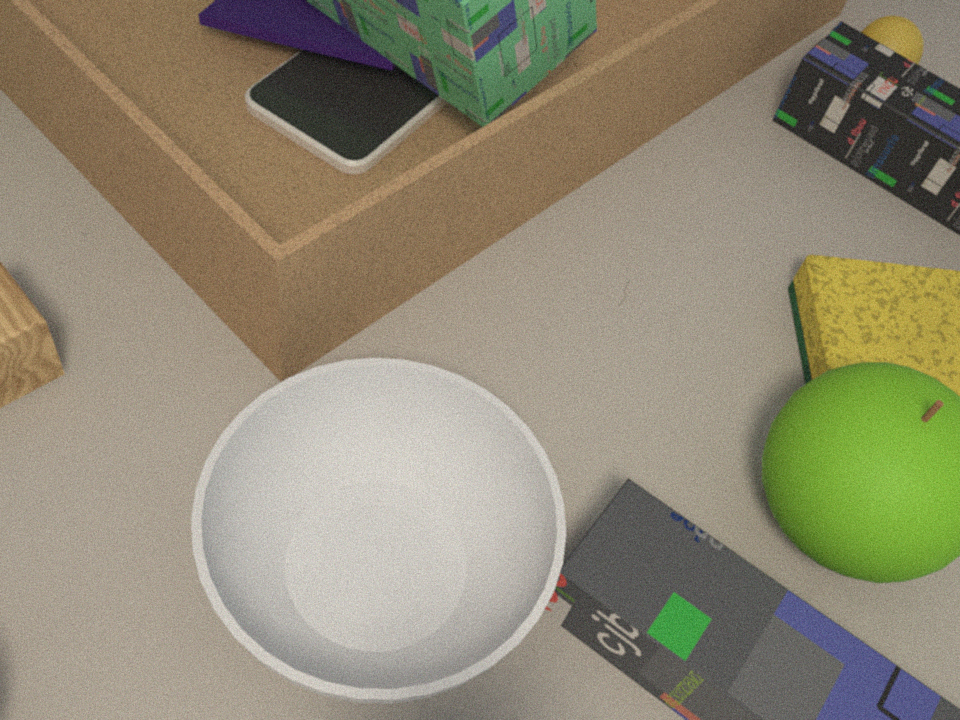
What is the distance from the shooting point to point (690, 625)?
13.06 inches

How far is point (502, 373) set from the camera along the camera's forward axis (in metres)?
0.421

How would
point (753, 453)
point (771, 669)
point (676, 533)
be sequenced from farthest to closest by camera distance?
point (753, 453) → point (676, 533) → point (771, 669)

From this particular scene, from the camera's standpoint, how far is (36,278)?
1.368 feet

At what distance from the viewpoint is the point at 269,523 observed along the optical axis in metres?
0.359

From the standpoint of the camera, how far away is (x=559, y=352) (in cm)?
43.1

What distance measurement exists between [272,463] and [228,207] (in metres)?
0.090

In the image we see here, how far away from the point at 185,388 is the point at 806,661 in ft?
0.800

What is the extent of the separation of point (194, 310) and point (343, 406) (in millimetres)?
90

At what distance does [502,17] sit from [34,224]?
212mm

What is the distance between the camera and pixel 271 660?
29.8 cm

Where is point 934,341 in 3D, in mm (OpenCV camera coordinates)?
(190, -8, 430)

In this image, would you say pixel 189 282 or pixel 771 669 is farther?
pixel 189 282

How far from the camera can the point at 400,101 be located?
48.8 cm

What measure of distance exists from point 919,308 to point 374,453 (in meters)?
0.241

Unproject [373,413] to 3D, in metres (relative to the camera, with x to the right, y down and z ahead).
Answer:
(-0.039, 0.019, 0.375)

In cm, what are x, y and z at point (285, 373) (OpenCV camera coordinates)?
(-7.6, 0.5, 40.1)

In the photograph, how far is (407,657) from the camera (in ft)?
1.121

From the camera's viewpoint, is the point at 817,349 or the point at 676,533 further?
the point at 817,349

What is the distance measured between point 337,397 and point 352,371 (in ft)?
0.042

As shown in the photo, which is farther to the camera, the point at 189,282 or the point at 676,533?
the point at 189,282

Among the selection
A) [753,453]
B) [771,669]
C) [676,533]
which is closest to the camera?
[771,669]

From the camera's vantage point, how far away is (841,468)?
13.51 inches
